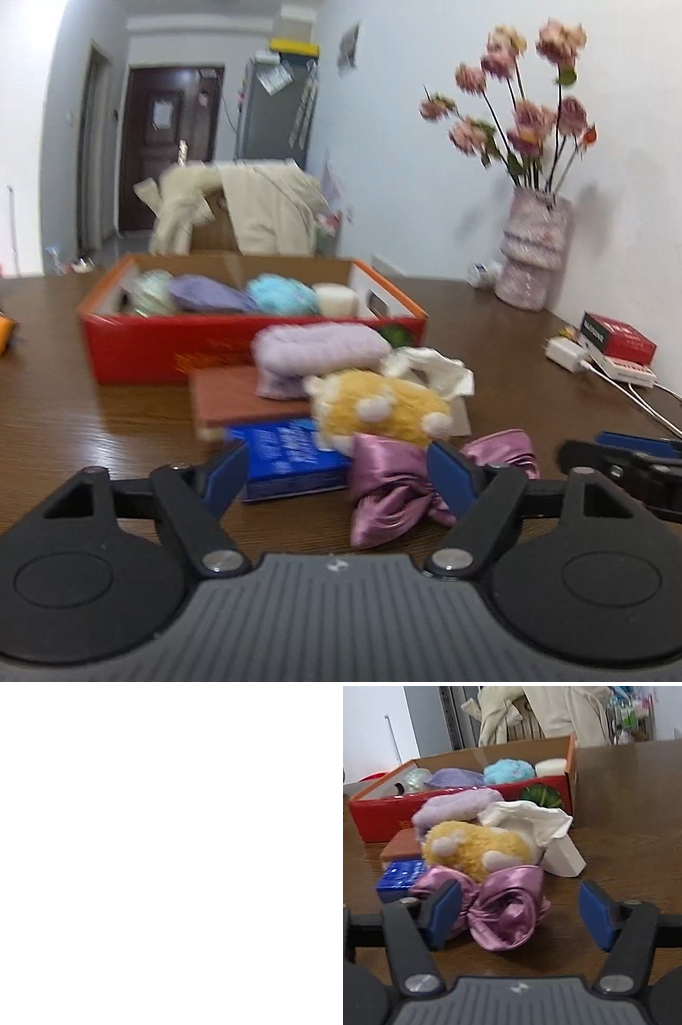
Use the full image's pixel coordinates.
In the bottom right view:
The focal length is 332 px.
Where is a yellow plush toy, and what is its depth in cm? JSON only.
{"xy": [476, 846], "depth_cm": 28.0}
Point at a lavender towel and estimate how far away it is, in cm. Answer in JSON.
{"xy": [458, 806], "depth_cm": 32.3}
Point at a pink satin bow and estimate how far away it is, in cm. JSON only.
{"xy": [502, 906], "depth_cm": 22.1}
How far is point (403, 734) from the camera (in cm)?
284.8
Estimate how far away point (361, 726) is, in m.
2.863
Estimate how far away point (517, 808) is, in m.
0.300
